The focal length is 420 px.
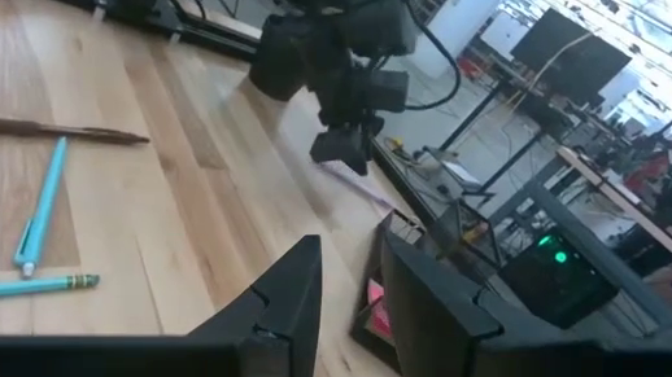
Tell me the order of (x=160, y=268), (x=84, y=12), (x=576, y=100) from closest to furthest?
(x=160, y=268) → (x=84, y=12) → (x=576, y=100)

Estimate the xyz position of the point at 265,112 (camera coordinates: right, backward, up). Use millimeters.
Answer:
(-107, -626, 115)

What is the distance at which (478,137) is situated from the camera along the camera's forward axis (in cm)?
363.1

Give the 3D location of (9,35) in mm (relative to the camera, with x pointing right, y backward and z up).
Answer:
(-333, -405, 156)

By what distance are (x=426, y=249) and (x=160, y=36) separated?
0.478m

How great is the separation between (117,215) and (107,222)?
1.2 centimetres

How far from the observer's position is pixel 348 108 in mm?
509

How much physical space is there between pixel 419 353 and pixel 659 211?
313.5 cm

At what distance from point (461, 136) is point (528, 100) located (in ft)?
2.272

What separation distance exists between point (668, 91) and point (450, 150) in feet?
5.378

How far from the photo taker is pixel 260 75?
2.193 ft

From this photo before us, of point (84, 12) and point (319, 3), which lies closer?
point (319, 3)

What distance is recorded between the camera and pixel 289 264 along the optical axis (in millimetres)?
86

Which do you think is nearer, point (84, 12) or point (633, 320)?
point (84, 12)

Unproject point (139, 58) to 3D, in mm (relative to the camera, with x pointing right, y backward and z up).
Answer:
(-252, -522, 166)

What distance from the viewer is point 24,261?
0.254 metres

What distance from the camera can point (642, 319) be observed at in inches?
106.16

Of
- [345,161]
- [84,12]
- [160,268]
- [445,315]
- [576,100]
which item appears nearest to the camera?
[445,315]

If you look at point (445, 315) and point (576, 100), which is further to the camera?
point (576, 100)

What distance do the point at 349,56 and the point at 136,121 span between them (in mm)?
246

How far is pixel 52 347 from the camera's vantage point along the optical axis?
1.34 inches

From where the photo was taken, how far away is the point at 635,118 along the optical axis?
3.328 metres

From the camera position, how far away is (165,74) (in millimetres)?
532
